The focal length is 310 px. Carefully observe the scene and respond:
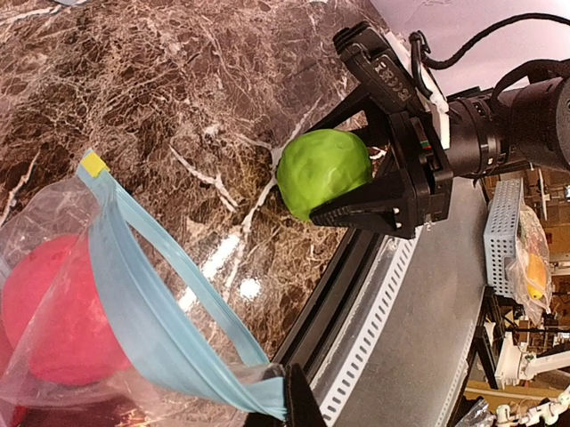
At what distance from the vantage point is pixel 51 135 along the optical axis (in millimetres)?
160

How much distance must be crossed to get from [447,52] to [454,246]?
400 mm

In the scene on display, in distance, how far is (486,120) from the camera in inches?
6.77

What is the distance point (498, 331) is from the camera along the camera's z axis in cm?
67.5

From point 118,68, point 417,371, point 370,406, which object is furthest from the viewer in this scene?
point 417,371

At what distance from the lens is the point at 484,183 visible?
69.1cm

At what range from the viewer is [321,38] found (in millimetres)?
338

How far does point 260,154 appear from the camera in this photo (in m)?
0.262

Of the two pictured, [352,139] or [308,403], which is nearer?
[308,403]

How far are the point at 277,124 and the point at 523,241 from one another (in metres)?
0.626

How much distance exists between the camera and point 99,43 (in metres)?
0.181

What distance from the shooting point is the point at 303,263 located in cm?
27.8

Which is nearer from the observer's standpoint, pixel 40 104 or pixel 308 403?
pixel 308 403

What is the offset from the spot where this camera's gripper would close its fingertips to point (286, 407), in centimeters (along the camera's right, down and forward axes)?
(0.0, -0.4, -2.5)

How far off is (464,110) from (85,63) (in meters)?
0.277

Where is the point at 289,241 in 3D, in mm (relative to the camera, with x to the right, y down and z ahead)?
(11, 24, 271)

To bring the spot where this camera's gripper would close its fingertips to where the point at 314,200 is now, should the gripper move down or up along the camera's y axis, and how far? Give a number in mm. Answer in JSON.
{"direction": "up", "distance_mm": 64}

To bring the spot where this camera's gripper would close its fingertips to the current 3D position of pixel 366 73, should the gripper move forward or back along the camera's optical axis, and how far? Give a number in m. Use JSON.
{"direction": "forward", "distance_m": 0.049}

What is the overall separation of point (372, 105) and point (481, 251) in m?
0.595

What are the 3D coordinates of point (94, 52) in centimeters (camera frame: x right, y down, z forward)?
(-13.7, -12.2, 17.9)

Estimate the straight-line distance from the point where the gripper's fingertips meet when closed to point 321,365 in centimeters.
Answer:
21.3

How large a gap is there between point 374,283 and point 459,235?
1.008ft

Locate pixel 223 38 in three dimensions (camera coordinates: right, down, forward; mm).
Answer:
(-51, -164, 250)

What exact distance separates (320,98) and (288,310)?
0.224 m

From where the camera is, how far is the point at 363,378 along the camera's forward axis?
0.313 m

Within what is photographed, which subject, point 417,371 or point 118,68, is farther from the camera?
point 417,371

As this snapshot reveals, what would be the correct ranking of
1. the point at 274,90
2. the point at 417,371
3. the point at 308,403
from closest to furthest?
the point at 308,403, the point at 274,90, the point at 417,371
